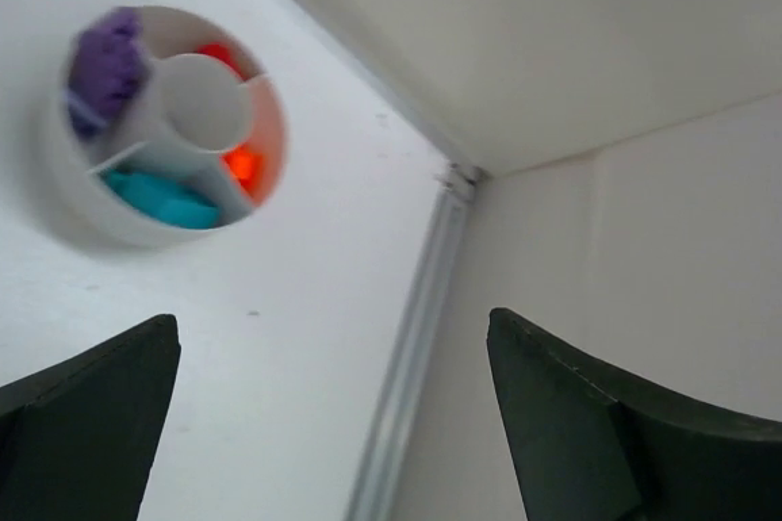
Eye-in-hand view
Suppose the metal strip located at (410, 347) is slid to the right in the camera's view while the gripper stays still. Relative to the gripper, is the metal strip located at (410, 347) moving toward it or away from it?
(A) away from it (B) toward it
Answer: A
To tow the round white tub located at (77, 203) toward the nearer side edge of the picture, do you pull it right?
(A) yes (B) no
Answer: B
